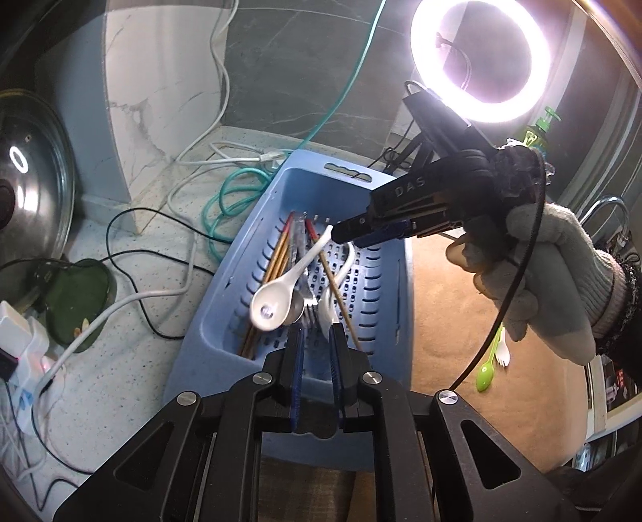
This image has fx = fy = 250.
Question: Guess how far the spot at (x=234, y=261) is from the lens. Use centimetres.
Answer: 22

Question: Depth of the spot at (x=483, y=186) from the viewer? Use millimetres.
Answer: 115

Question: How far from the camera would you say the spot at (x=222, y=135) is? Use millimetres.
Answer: 463

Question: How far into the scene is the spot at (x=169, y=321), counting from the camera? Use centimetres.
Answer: 24

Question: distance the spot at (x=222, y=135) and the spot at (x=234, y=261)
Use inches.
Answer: 16

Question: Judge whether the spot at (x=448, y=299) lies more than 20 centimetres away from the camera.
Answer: yes

